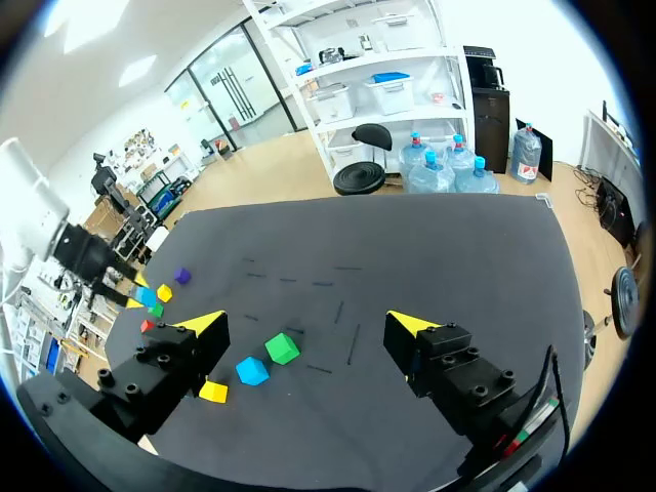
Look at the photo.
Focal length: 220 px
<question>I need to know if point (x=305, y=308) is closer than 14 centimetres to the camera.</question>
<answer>nope</answer>
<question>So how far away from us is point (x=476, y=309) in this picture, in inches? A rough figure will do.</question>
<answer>8 inches</answer>
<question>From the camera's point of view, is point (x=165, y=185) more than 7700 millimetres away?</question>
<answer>nope</answer>
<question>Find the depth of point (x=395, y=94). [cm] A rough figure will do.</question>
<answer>104 centimetres</answer>
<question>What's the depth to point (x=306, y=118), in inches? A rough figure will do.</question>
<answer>55 inches</answer>
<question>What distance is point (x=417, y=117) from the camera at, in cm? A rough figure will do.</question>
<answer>108 centimetres</answer>
